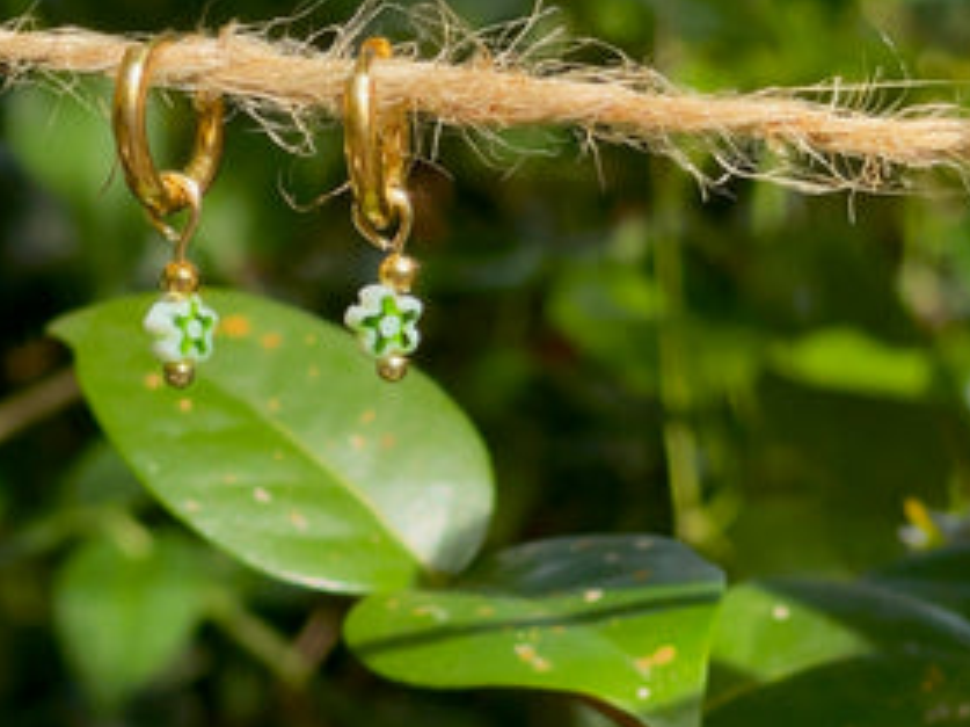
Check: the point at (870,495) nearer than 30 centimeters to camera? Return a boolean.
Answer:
False
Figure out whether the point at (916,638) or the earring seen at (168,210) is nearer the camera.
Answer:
earring seen at (168,210)
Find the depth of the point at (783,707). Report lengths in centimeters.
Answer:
34.7
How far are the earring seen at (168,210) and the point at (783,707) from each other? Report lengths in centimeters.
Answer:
9.3
